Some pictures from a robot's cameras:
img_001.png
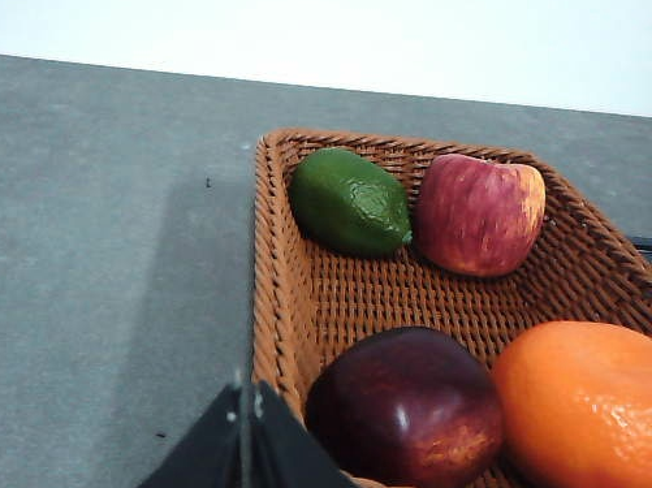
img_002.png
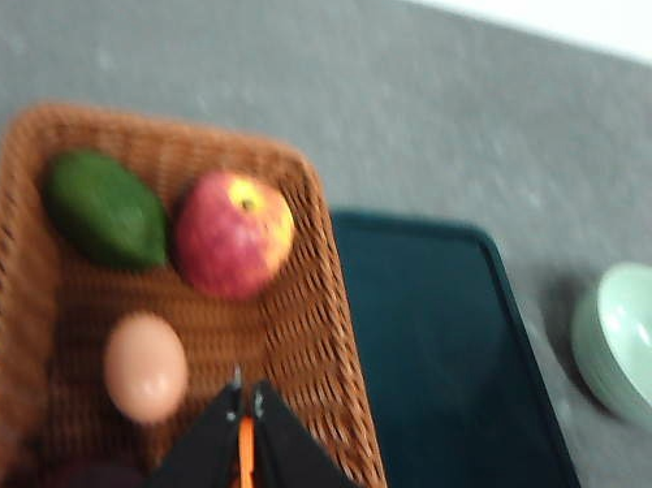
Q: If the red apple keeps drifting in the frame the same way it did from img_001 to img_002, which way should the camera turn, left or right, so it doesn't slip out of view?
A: Left.
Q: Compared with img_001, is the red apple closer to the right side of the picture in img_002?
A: No.
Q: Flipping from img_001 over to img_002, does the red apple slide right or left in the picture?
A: Left.
